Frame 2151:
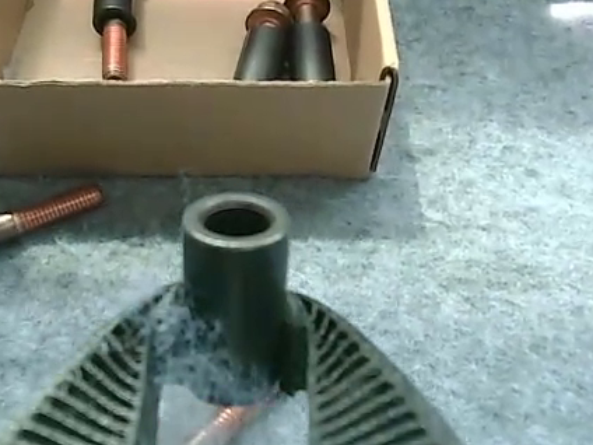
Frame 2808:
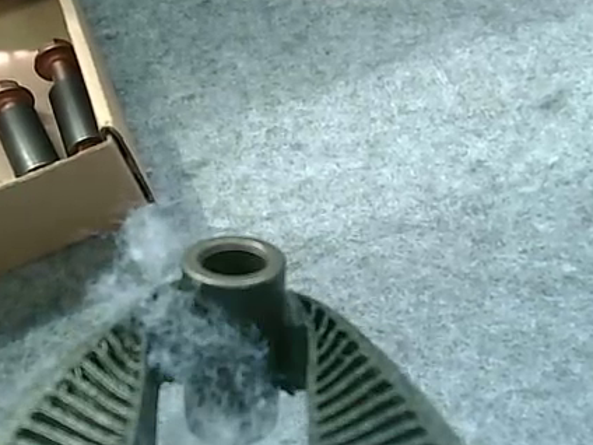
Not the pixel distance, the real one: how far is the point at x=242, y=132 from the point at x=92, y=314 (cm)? approx. 9.1 centimeters
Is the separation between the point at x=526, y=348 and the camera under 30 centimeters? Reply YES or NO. YES
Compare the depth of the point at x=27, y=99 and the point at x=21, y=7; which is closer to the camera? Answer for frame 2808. the point at x=27, y=99
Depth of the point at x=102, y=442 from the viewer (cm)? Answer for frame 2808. approx. 8.7 centimeters
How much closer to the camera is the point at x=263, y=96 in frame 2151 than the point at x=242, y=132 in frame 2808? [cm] 6.1 centimeters
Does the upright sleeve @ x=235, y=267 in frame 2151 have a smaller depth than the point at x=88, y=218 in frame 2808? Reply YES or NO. YES
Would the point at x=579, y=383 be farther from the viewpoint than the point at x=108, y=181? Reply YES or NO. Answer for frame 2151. NO
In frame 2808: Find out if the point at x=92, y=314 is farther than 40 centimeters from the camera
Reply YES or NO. NO
